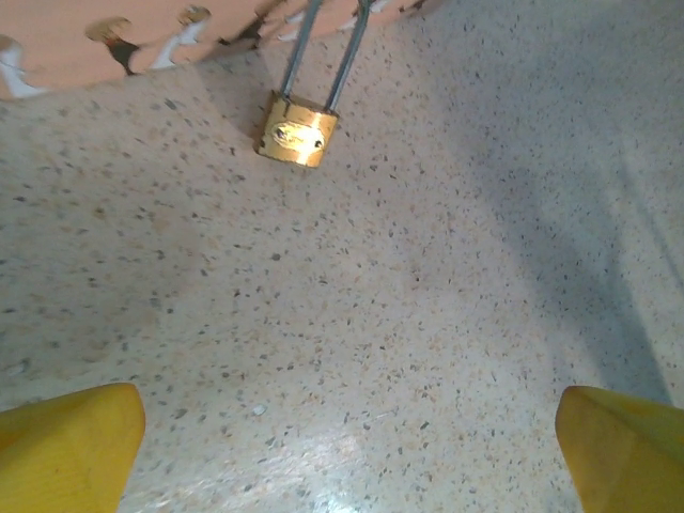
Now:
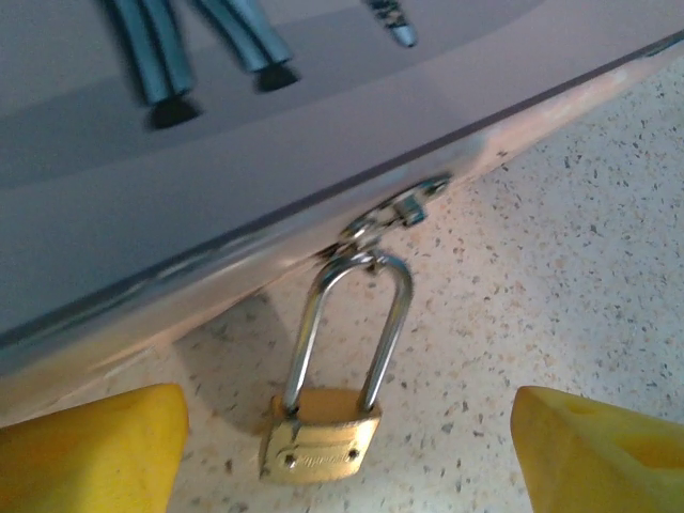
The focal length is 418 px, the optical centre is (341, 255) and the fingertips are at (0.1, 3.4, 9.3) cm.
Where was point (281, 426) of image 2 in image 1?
[278, 102]
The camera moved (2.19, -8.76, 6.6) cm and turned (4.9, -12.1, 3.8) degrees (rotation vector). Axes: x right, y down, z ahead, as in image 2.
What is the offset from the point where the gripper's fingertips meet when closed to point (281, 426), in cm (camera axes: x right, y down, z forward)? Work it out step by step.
Match in image 1: (278, 102)
Lens distortion: small
With the camera's turn undone = (278, 102) rotated by (-4.9, 12.1, -3.8) degrees = (359, 144)
Disparity in y = 144 - 426 = -282 px
Pixels from centre = 144 - 255 = -111 px
Depth = (focal length × move down - pixels from centre × move ahead) / disparity = (418 × (-8.76) - (-111) × 6.6) / (-282) = (-3661.68 - (-732.6)) / (-282) = -2929.08 / (-282) = 10.4 cm
Right of the camera = (x - centre x) × depth / focal length = (281 - 341) × 10.4 / 418 = -1.5 cm
Down from the camera = (y - centre y) × depth / focal length = (426 - 255) × 10.4 / 418 = 4.3 cm
From the fingertips = (right, down, depth) - fingertips = (-1.5, 4.3, 10.4) - (0.1, 3.4, 9.3) = (-1.6, 0.9, 1.1) cm
If I closed now, would that point be between the fingertips? maybe
